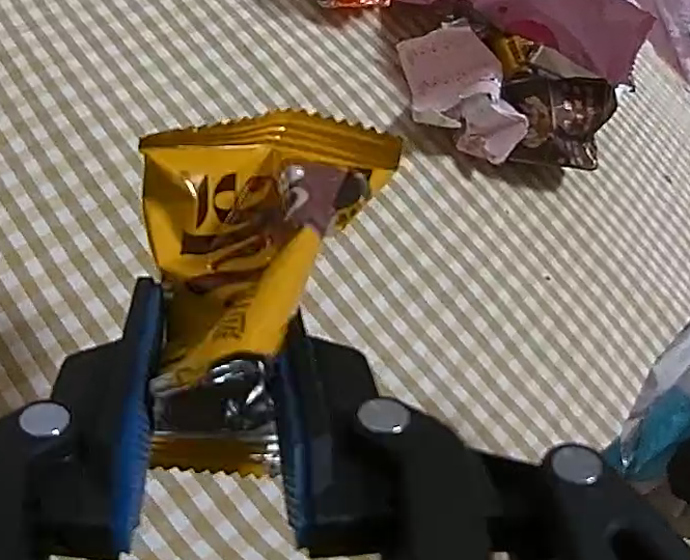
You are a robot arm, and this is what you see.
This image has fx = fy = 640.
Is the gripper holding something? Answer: Yes, there is an item held between its jaws.
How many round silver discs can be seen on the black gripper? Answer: Three
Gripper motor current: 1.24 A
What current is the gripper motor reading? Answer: The gripper motor current reads 1.24 A.
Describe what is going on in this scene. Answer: A black gripper with blue inner edges is holding a crumpled yellow wrapper above a beige and white checked cloth. More crumpled wrappers in pink, brown and yellow lie near the top right. Part of a white and teal item shows at the right edge.
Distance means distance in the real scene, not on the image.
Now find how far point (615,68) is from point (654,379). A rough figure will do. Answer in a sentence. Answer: A string stretched from point (654,379) to point (615,68) would measure 170 mm.
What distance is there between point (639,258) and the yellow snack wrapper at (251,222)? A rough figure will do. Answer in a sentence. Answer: The actual distance between point (639,258) and the yellow snack wrapper at (251,222) is close to 278 mm.
